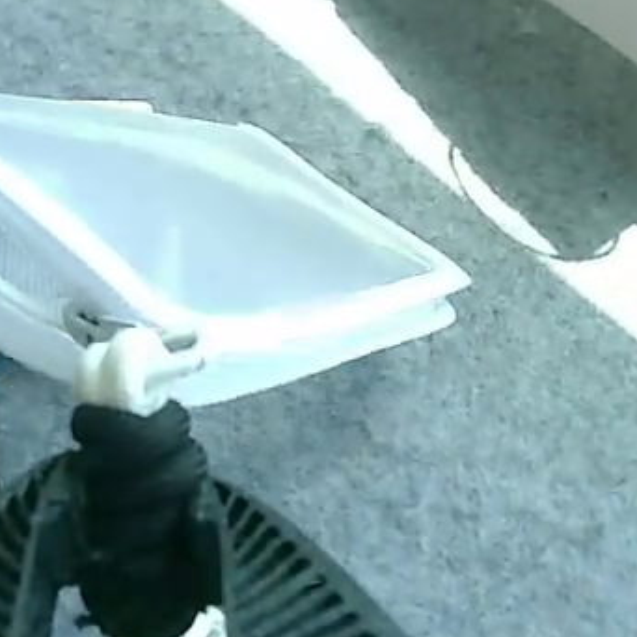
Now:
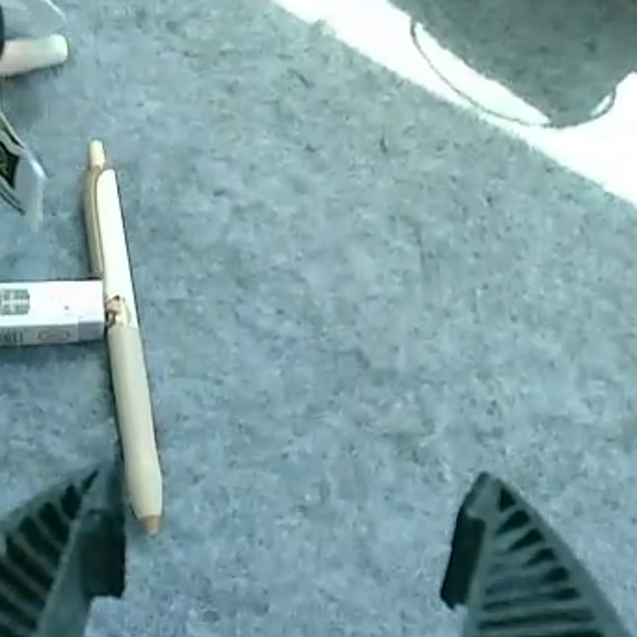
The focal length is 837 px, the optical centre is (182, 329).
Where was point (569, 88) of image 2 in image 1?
[578, 227]
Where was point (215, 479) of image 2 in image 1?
hidden
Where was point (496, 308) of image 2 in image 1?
[487, 407]
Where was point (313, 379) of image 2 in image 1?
[320, 440]
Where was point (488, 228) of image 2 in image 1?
[491, 336]
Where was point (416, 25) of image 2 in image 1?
[454, 149]
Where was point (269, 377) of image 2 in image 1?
[282, 431]
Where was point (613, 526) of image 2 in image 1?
[563, 617]
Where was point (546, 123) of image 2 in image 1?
[554, 255]
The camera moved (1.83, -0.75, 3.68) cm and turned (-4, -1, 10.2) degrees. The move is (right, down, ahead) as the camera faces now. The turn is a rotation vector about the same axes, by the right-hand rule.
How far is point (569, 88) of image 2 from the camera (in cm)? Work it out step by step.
Match in image 1: (578, 227)
Lens distortion: small
Without the rotation = (578, 227) rotated by (4, 1, -10.2) degrees = (571, 95)
Disparity in y = 95 - 88 = 7 px, too small to triangulate
Depth ~ 35.6 cm
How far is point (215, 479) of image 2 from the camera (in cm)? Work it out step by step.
Match in image 1: hidden, so can't triangulate
Depth ~ 26.2 cm
